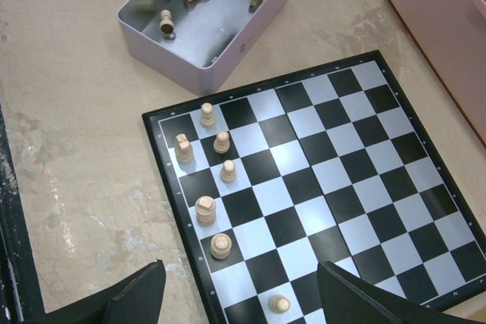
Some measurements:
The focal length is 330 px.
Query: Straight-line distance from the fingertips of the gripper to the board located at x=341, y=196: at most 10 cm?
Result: Nope
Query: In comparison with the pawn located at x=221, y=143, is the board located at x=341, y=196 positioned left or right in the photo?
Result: Right
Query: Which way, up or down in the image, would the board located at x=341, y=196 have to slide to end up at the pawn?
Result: Up
